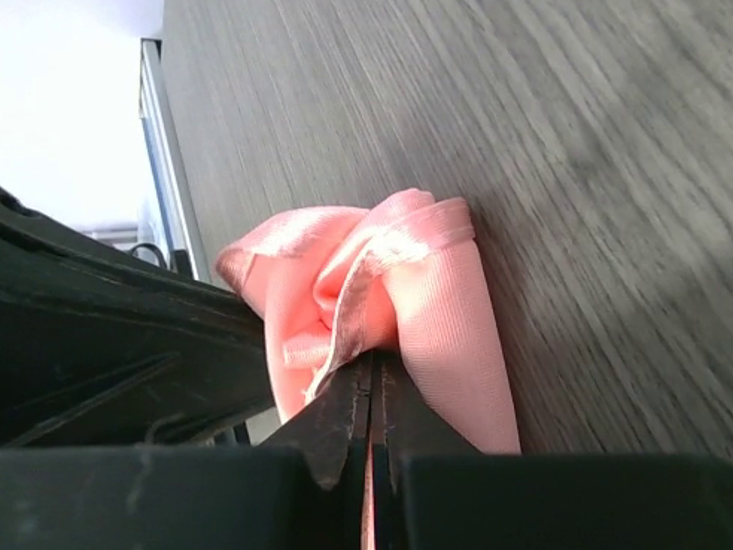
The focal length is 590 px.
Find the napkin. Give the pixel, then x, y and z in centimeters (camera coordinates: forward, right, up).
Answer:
(420, 300), at (11.0, 1.0, -0.5)

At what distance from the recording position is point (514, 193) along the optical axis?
0.108 meters

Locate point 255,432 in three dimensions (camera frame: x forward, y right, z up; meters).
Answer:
(0.319, -0.061, -0.087)

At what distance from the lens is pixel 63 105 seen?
557mm

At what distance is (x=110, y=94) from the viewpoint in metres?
0.564

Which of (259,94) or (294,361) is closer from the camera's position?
(294,361)

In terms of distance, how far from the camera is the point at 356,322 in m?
0.119

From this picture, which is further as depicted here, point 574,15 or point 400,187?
point 400,187

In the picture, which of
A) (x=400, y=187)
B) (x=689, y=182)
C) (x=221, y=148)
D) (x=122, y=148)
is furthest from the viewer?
(x=122, y=148)

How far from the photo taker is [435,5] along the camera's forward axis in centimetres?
12.4

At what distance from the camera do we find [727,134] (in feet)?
0.233

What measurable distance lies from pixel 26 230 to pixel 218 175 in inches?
7.70

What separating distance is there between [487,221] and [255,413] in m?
0.077

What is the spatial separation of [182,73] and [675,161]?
36.2 cm

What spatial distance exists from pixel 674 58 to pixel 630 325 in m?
0.038

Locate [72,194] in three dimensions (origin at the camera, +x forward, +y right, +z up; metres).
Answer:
(0.661, -0.328, 0.090)

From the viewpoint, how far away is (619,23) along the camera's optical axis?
0.275 ft

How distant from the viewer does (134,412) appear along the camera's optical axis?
13.7 centimetres
